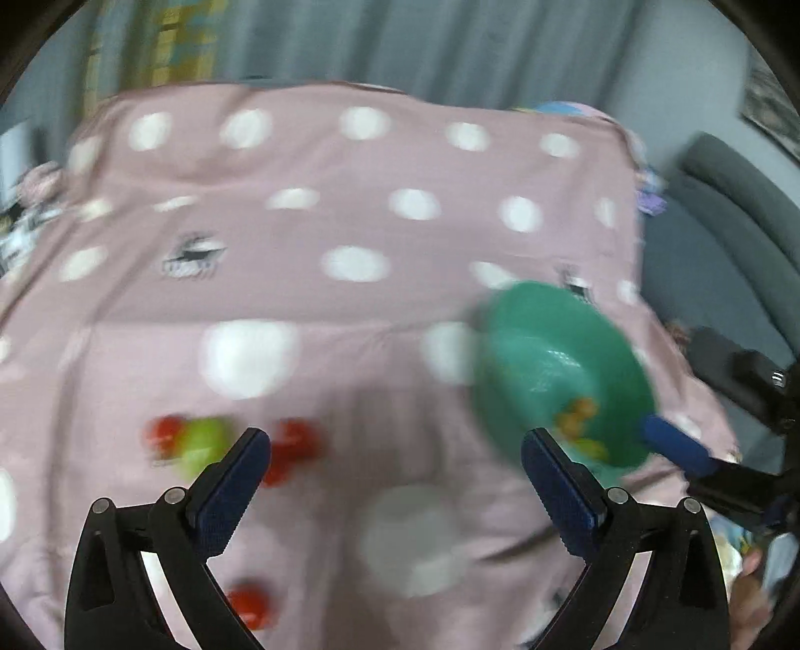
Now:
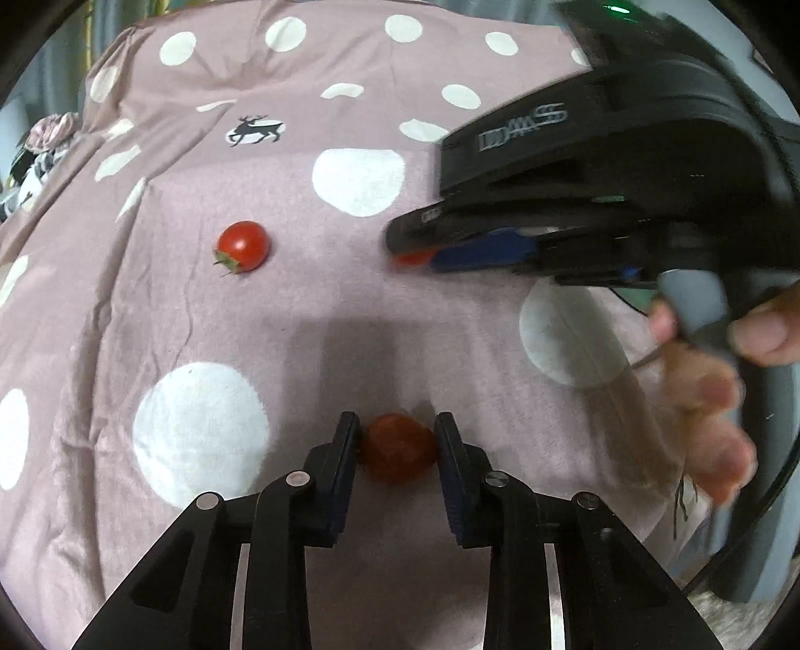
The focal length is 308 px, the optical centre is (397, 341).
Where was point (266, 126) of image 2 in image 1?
[205, 252]
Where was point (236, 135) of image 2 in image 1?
[175, 261]
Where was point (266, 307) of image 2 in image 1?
[164, 480]
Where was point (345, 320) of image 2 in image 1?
hidden
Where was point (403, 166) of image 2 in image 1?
[296, 342]
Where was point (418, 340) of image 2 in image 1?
[268, 530]
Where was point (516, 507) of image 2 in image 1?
on the gripper
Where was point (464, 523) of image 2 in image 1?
on the gripper
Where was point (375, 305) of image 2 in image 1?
hidden
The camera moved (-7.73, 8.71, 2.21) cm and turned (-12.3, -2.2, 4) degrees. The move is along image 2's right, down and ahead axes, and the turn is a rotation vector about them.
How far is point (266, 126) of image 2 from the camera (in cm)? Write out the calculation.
Same point in image 1: (205, 252)
Lens distortion: too large to triangulate
Depth ≈ 26.1 cm
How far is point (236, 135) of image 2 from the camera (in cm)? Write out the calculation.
Same point in image 1: (175, 261)
Lens distortion: too large to triangulate
Depth ≈ 24.3 cm
